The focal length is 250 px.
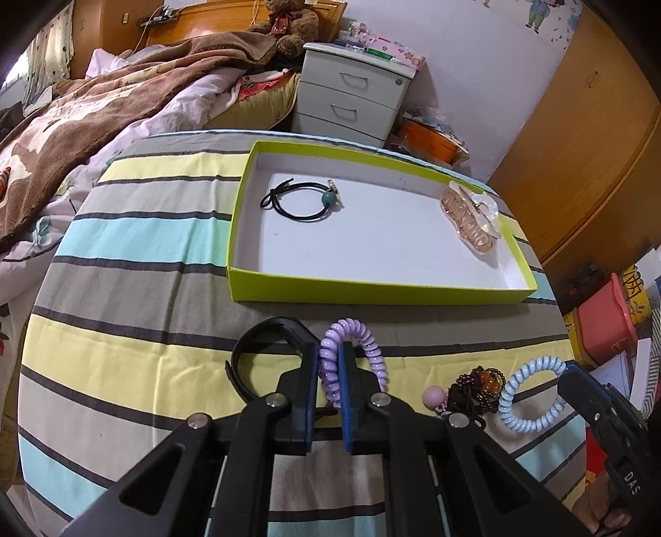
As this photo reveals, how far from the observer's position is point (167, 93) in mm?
415

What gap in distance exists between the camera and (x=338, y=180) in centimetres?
24.5

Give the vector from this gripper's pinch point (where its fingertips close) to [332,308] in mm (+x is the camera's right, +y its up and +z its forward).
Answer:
(4, 19, 39)

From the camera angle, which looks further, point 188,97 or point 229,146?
point 188,97

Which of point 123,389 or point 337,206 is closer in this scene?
point 123,389

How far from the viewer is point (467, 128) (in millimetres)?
1010

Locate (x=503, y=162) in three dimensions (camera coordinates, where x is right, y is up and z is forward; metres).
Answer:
(0.950, 0.655, 1.000)

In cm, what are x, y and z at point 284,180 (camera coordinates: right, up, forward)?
(-4.0, 9.9, 22.6)

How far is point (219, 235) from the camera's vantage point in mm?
179

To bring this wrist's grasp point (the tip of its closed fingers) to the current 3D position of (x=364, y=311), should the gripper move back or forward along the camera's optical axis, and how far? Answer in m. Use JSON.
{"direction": "forward", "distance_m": 0.044}

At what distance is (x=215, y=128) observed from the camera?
56.3cm

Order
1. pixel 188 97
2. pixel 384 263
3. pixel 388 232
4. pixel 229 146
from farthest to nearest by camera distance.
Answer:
pixel 188 97, pixel 229 146, pixel 388 232, pixel 384 263

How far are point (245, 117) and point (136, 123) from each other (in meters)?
0.392

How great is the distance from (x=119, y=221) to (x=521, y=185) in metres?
1.253

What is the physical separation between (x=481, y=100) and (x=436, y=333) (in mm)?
1379

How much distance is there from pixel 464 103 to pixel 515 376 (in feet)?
4.566

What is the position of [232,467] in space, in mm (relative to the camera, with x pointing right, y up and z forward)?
(-23, -45, 47)

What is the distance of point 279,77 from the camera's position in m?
0.710

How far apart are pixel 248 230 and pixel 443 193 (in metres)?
0.229

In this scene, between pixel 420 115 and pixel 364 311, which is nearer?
pixel 364 311

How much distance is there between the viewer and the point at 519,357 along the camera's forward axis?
7.30 inches

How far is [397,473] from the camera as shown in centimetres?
4.8

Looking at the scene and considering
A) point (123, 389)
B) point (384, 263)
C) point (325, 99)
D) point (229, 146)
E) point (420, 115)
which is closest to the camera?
point (123, 389)

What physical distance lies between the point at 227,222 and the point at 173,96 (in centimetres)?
55.8

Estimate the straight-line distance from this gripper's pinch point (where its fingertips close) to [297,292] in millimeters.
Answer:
40

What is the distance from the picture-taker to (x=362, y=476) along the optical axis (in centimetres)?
11.6

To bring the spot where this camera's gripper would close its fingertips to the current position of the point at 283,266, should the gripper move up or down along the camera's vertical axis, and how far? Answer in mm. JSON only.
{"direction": "up", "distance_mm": 47}
